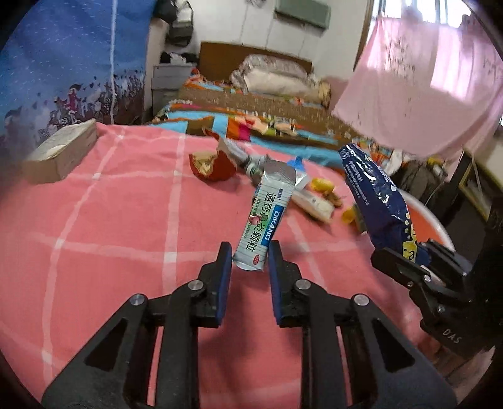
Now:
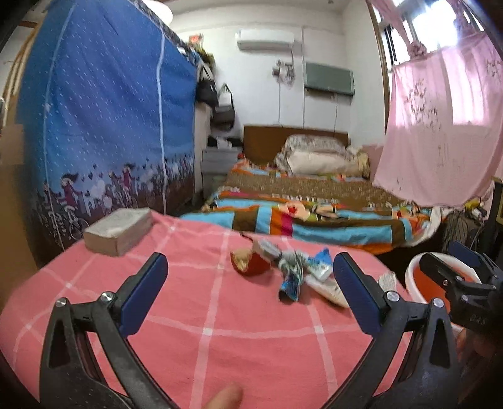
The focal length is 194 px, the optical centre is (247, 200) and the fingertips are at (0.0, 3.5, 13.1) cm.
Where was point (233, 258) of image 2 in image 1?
[193, 160]
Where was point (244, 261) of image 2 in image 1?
[207, 163]
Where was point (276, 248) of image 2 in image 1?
[242, 151]
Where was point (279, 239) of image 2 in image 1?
[243, 145]
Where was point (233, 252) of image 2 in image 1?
[193, 154]
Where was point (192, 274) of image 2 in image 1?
[144, 184]
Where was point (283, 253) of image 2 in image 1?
[251, 157]
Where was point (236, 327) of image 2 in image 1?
[205, 247]
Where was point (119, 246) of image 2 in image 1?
[60, 169]
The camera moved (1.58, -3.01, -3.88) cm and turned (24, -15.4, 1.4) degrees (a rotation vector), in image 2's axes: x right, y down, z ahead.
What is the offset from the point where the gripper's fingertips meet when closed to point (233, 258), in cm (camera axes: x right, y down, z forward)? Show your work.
In image 1: (193, 160)
Lens distortion: too large to triangulate
Depth by eye ≈ 24.3 cm
Right of the camera ≈ -1.8 cm
Down from the camera ≈ 7.5 cm
Offset = (right, down, depth) - fingertips = (-1.8, 7.5, 24.3) - (0.0, 3.5, 13.1) = (-1.8, 4.0, 11.2) cm
Would the fingertips close on that exact spot? no
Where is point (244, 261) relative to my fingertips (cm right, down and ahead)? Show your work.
In image 1: (207, 163)
Lens distortion: small
Without the rotation = (207, 163) rotated by (-24, 15.4, -1.4) degrees = (260, 246)
Shift in x = 260 - 244 = 16 px
Pixels from centre = 260 - 247 = 13 px
Depth = (focal length × move right - pixels from centre × move ahead) / shift = (194 × 1.58 - 13 × (-3.88)) / 16 = (306.52 - (-50.44)) / 16 = 356.96 / 16 = 22.3 cm
Right of the camera ≈ -0.4 cm
Down from the camera ≈ 7.3 cm
Offset = (right, down, depth) - fingertips = (-0.4, 7.3, 22.3) - (0.0, 3.5, 13.1) = (-0.4, 3.8, 9.2) cm
Would the fingertips close on that exact spot? no
